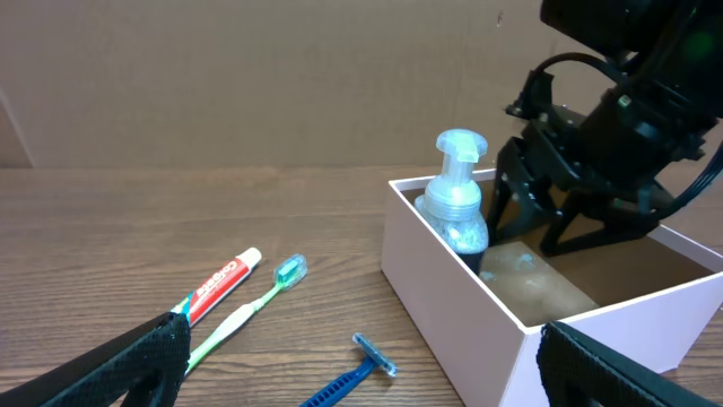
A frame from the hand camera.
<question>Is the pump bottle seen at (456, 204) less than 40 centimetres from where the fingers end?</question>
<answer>yep</answer>
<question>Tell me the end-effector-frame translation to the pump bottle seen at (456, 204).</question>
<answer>7.2 centimetres to the right, 5.1 centimetres down, 18.1 centimetres forward</answer>
